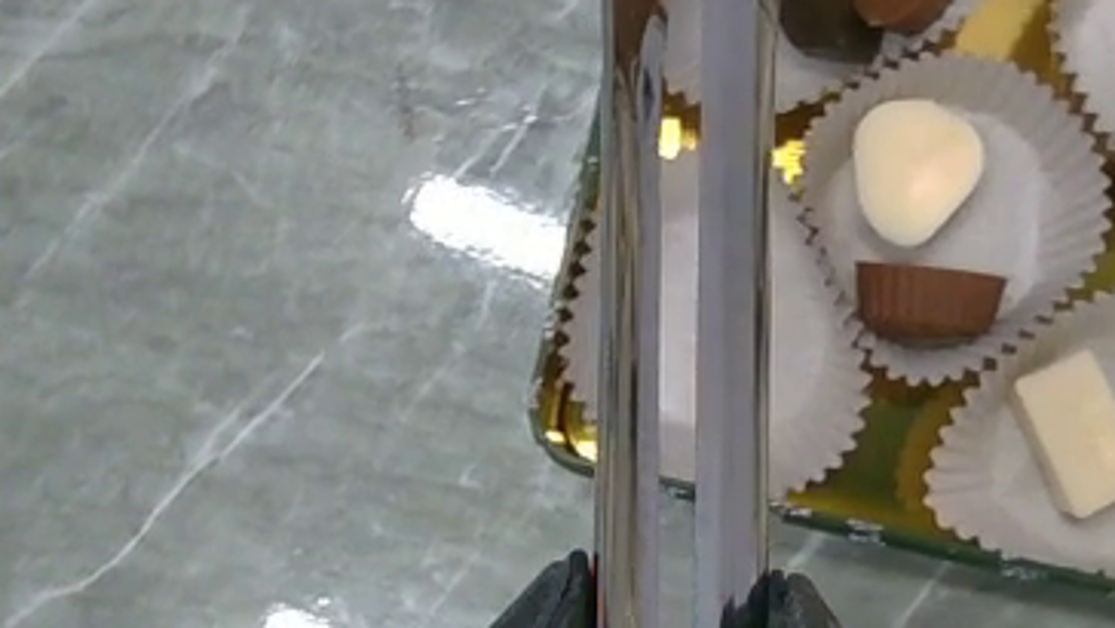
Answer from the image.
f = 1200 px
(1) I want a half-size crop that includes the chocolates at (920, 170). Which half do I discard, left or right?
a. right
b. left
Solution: b.
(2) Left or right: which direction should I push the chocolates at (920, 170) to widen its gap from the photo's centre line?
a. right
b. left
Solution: a.
